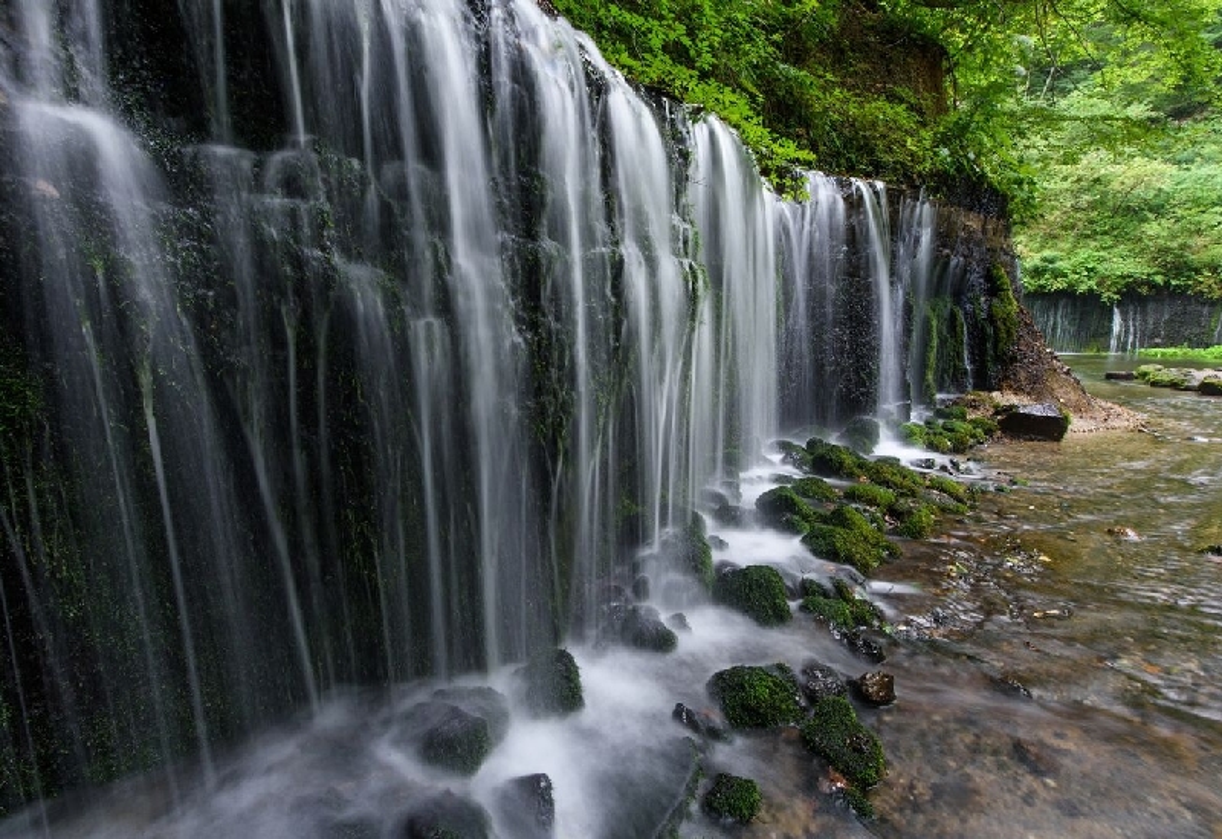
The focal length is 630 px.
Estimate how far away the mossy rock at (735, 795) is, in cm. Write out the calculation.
Opposite edges: (704, 793), (761, 808)
Real span ~ 27.8 cm
Apparent span = sqrt((761 - 704)**2 + (808 - 793)**2) = 59 px
Distance from the camera = focal length * real span / apparent span = 630 * 27.8 / 59 = 296.8 cm
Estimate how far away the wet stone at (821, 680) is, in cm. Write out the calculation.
Opposite edges: (802, 686), (846, 686)
Real span ~ 27.2 cm
Apparent span = 846 - 802 = 44 px
Distance from the camera = focal length * real span / apparent span = 630 * 27.2 / 44 = 389.5 cm
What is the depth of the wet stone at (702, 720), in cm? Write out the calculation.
Opposite edges: (672, 710), (726, 736)
Real span ~ 34.7 cm
Apparent span = sqrt((726 - 672)**2 + (736 - 710)**2) = 60 px
Distance from the camera = focal length * real span / apparent span = 630 * 34.7 / 60 = 364.4 cm
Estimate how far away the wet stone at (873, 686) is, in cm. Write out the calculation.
Opposite edges: (851, 686), (895, 686)
Real span ~ 26.3 cm
Apparent span = 895 - 851 = 44 px
Distance from the camera = focal length * real span / apparent span = 630 * 26.3 / 44 = 376.6 cm
